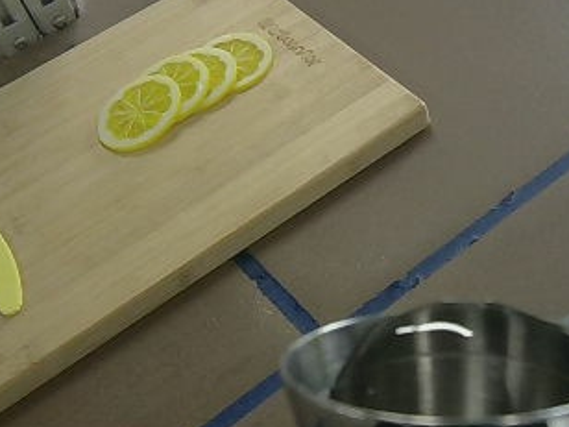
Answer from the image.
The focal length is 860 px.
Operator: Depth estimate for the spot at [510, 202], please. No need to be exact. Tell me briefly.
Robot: About 0.47 metres.
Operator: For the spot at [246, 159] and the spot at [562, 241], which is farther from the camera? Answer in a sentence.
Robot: The spot at [246, 159] is farther.
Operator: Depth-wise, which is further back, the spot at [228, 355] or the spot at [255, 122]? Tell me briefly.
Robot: Looks like the spot at [255, 122].
